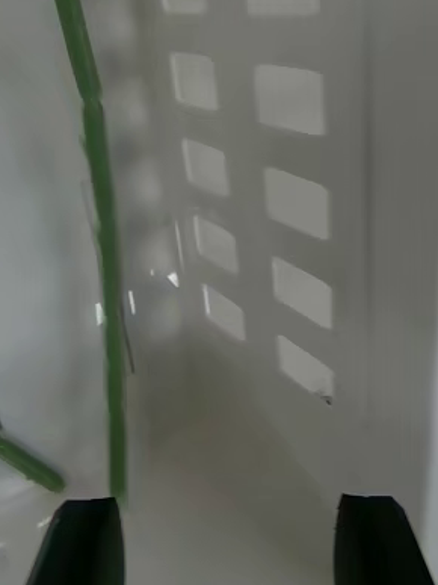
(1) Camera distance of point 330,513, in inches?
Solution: 7.3 in
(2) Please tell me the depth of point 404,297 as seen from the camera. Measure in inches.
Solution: 5.1 in
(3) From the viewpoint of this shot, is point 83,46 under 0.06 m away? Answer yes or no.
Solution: No
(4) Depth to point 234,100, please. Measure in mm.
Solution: 147 mm
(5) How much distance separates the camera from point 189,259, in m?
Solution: 0.191 m
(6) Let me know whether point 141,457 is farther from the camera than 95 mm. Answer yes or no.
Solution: Yes
